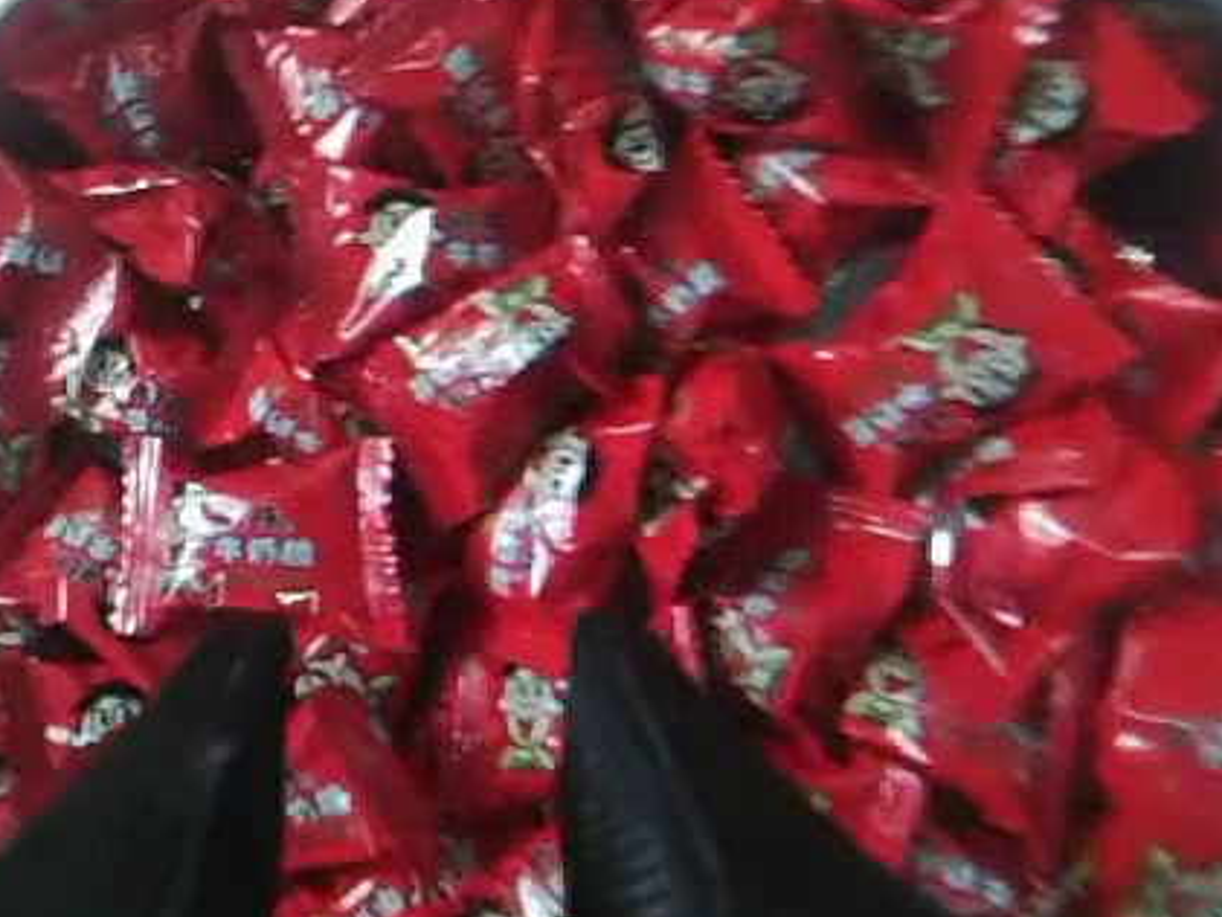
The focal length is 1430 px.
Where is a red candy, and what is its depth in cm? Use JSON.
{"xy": [976, 338], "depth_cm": 18.8}
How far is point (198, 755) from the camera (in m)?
0.09
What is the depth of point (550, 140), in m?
0.20
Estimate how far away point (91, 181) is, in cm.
21.5
